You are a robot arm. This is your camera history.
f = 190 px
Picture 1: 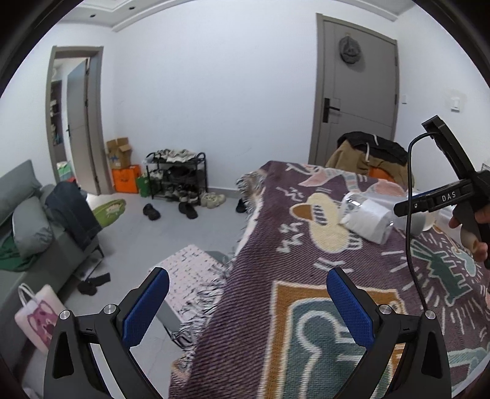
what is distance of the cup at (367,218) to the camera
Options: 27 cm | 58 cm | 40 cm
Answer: 27 cm
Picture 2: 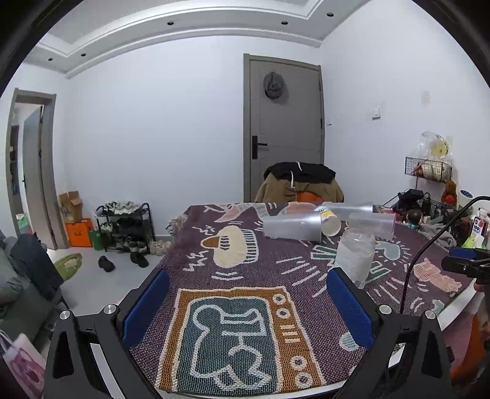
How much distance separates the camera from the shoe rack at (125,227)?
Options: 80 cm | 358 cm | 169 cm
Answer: 169 cm
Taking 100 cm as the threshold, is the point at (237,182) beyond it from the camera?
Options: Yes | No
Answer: Yes
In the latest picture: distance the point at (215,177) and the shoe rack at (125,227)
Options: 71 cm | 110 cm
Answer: 110 cm
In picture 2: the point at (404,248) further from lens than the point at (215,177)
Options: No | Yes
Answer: No
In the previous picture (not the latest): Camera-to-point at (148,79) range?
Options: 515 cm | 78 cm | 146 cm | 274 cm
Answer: 146 cm
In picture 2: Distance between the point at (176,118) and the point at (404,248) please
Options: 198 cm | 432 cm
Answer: 198 cm
